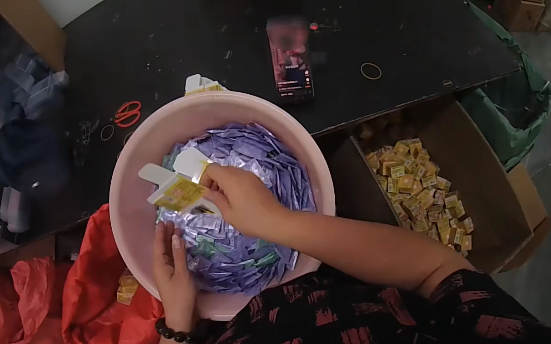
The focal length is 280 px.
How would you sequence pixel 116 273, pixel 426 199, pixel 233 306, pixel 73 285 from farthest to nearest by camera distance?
1. pixel 426 199
2. pixel 116 273
3. pixel 73 285
4. pixel 233 306

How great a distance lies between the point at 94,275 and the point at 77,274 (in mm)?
47

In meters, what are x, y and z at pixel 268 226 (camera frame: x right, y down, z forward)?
(-0.008, 0.065, 0.328)

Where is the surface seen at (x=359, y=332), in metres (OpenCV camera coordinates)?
(0.077, 0.138, 0.208)

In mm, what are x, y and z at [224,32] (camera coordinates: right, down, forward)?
(-127, -371, 670)

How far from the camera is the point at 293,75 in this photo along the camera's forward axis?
0.521m

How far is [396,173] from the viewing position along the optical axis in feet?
2.681

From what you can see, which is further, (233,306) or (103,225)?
(103,225)

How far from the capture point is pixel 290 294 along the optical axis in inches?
12.78

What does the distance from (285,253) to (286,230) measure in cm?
14.2

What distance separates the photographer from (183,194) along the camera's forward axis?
0.379 meters

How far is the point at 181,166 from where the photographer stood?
0.480m

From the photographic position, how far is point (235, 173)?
1.144ft

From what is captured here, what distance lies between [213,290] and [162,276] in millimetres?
123

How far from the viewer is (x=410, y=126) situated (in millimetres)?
862

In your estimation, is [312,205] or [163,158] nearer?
[312,205]

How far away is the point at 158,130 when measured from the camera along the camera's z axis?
1.353ft

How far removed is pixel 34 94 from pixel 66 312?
26.06 inches

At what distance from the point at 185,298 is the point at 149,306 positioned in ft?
0.770

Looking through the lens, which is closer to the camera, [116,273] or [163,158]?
[163,158]

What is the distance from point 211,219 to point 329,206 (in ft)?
0.664

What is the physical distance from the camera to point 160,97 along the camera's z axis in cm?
62.8

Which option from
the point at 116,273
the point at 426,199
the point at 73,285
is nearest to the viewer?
the point at 73,285
